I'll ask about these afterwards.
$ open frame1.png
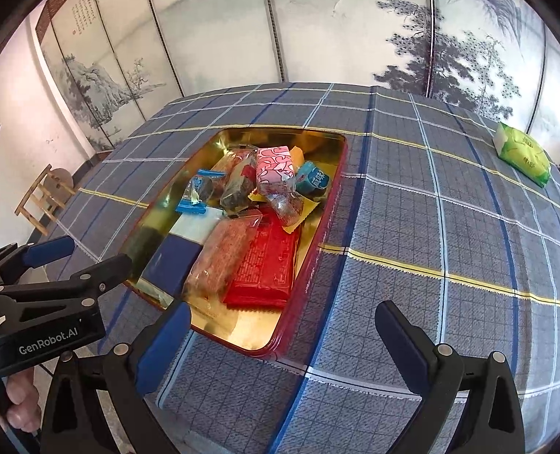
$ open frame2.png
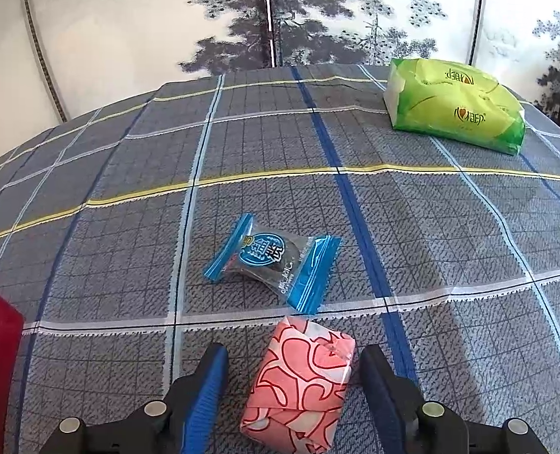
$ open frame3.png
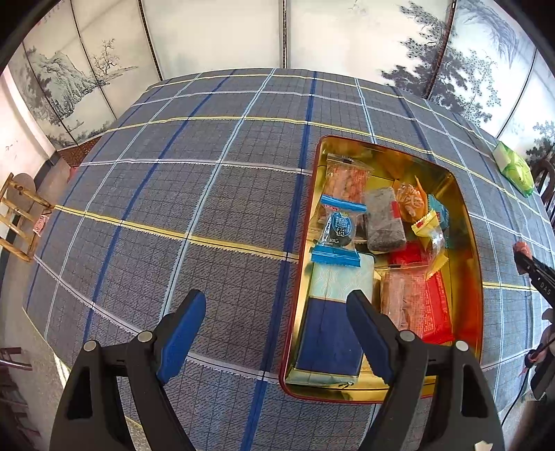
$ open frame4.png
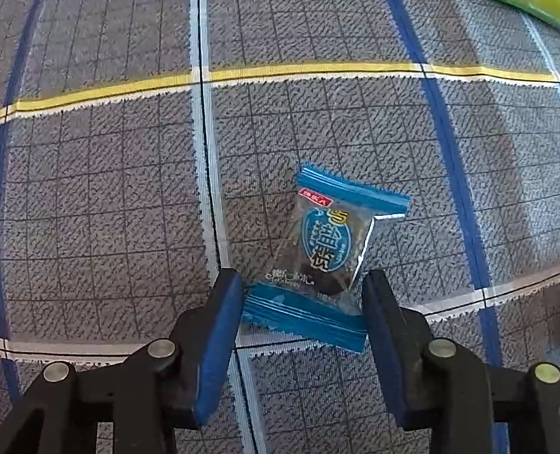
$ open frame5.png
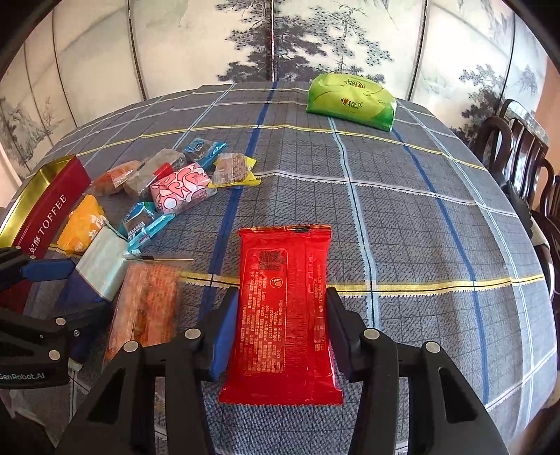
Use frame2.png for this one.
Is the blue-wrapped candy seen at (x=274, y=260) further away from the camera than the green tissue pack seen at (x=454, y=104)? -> Nope.
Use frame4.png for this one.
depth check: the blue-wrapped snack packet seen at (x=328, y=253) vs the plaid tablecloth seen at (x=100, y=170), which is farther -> The plaid tablecloth.
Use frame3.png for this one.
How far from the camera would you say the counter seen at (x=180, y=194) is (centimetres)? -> ~23.5cm.
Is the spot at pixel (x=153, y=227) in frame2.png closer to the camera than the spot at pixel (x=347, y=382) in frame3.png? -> Nope.
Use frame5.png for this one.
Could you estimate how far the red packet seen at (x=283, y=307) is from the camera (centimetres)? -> ~10.9cm.
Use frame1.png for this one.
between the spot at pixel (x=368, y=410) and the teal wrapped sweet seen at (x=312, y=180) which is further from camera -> The teal wrapped sweet seen at (x=312, y=180).
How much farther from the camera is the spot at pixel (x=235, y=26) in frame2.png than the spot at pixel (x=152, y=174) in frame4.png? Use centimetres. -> 34.2cm.
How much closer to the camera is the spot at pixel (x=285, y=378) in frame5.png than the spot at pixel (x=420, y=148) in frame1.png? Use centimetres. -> 19.4cm.
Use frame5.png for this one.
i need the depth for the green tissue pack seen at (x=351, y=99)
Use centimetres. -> ~25.3cm.
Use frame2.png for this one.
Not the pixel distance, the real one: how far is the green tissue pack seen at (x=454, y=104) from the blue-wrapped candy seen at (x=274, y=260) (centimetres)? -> ~21.6cm.
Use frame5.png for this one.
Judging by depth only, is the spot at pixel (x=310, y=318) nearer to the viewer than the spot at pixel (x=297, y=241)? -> Yep.
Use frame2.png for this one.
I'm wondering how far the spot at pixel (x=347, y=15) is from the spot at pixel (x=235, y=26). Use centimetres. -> ~21.4cm.
